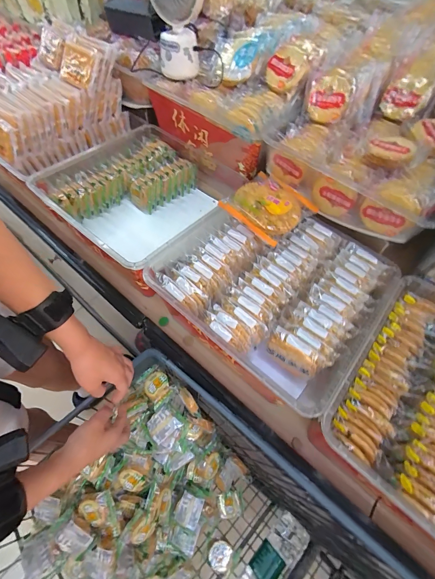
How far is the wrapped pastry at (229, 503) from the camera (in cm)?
57.2
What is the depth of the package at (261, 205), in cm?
45.7
